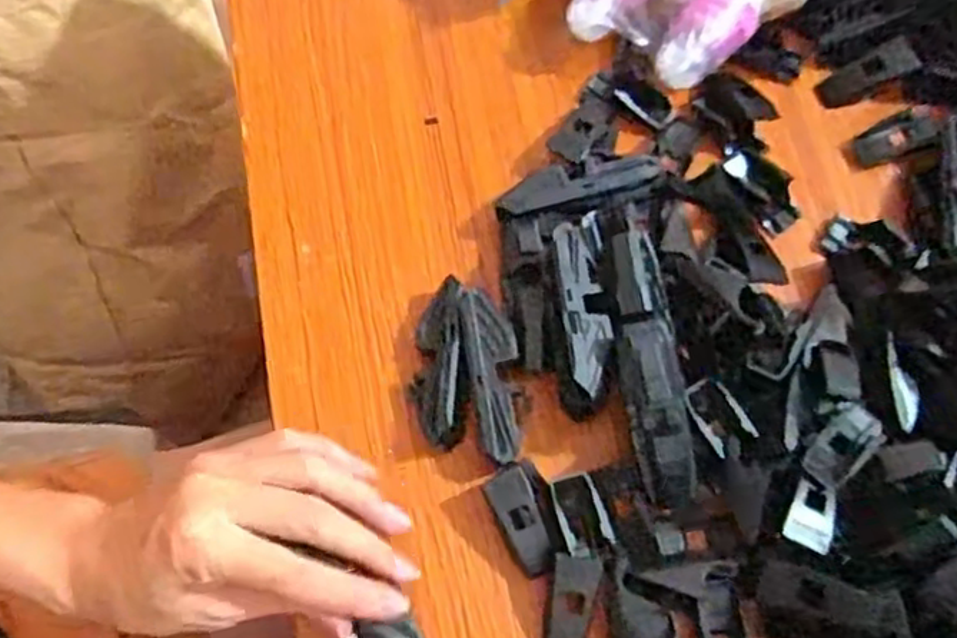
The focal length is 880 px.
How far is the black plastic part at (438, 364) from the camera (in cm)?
36.6
